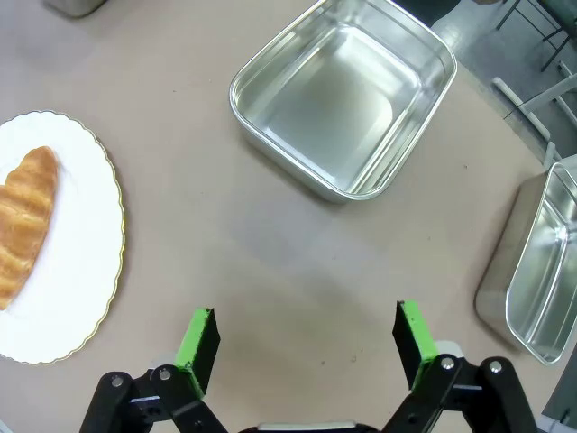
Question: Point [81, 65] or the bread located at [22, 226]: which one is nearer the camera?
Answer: In the depth comparison of point [81, 65] and the bread located at [22, 226], the closer one is the bread located at [22, 226].

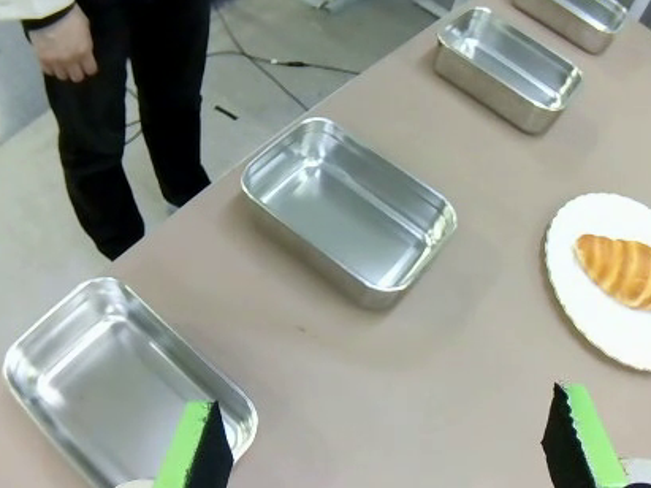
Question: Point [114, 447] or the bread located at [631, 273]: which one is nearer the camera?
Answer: In the depth comparison of point [114, 447] and the bread located at [631, 273], the closer one is point [114, 447].

